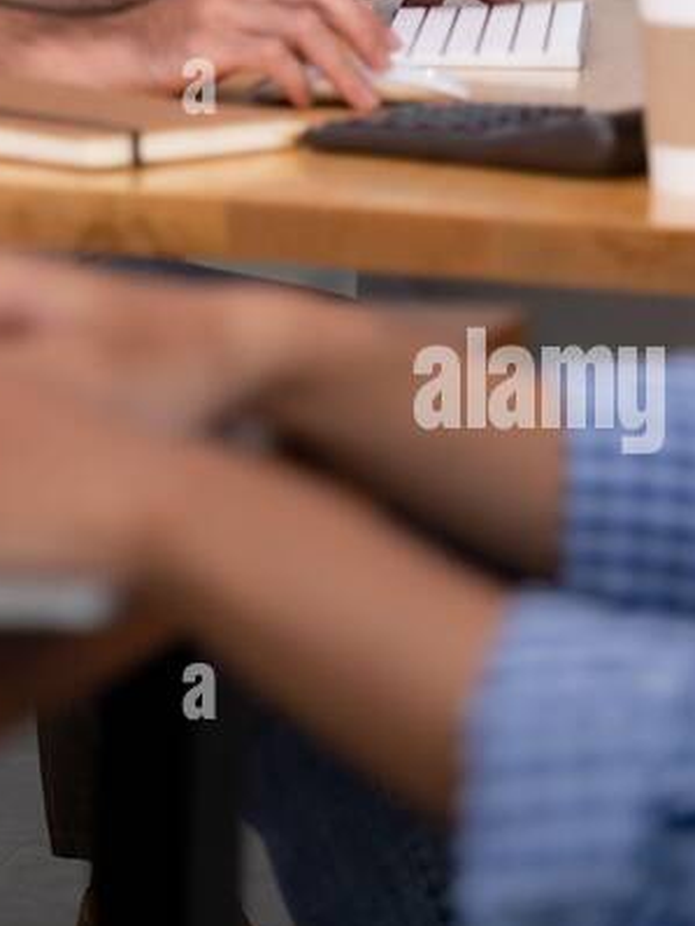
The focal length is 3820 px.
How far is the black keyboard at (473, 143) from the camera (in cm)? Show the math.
Edge pixels: (312, 128), (645, 150)
Actual size ≈ 16.1 cm
Size in pixels = √((645 - 312)² + (150 - 128)²) = 334 px
Depth = focal length × actual size / size in pixels = 3820 × 16.1 / 334 = 184.1 cm
